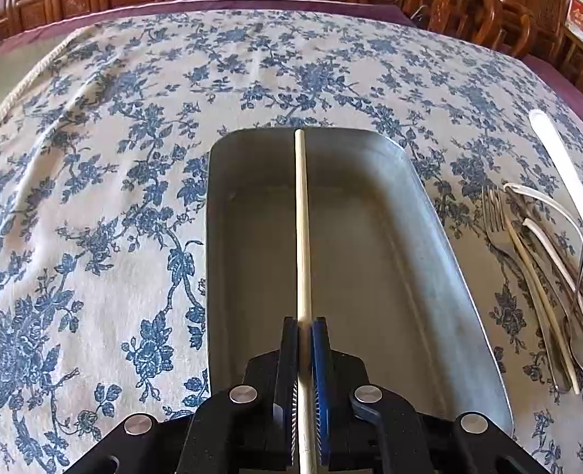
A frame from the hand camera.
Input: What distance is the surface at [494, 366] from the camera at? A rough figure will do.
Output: Around 0.12 metres.
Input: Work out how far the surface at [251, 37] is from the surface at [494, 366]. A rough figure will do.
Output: Roughly 0.49 metres.
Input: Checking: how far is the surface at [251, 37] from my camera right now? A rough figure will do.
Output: It's about 0.43 metres away.
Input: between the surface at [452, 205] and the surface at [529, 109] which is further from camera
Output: The surface at [529, 109] lies farther out.
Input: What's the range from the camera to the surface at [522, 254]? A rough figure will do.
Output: 0.23 metres or so.
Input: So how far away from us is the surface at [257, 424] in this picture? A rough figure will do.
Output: 0.07 metres.
